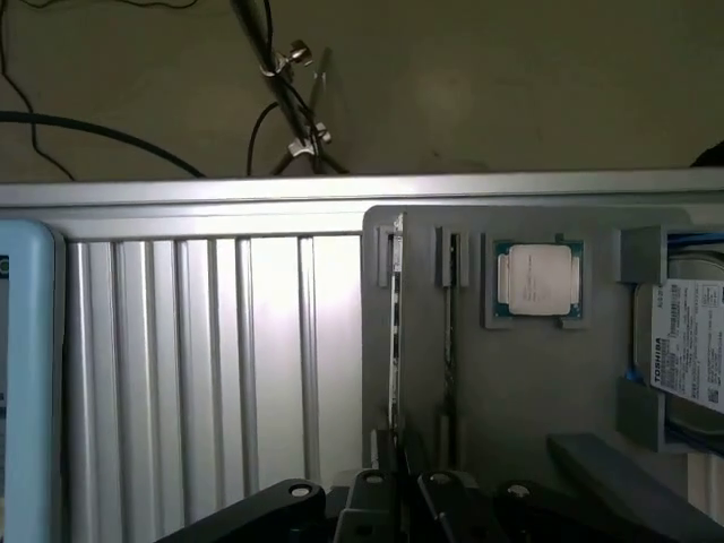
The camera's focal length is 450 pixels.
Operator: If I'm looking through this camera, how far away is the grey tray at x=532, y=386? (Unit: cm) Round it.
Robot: about 28 cm
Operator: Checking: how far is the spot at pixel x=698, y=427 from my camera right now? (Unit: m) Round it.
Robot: about 0.22 m
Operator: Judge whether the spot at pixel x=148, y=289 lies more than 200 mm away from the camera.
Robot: yes
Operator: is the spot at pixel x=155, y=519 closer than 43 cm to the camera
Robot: yes
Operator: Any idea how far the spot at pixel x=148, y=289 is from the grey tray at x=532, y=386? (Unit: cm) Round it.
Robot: about 25 cm
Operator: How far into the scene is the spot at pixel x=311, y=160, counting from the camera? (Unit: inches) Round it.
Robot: about 30 in
